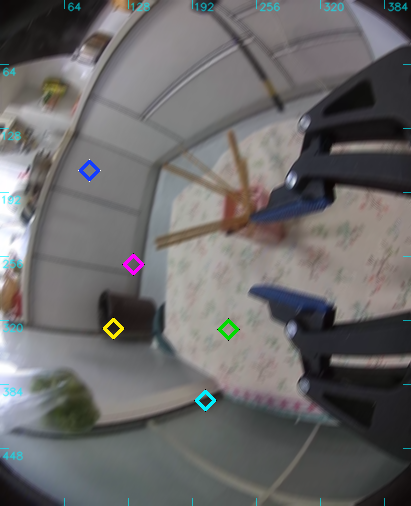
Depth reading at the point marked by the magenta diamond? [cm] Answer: ~122.1 cm
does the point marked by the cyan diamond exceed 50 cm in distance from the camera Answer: No
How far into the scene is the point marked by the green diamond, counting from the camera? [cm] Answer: ~39.3 cm
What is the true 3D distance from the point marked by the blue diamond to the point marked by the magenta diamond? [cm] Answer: ~68.6 cm
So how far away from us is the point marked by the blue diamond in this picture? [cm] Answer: ~99.1 cm
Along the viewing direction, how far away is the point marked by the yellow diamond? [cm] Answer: ~84.6 cm
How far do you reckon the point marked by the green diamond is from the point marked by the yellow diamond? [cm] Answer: ~71.5 cm
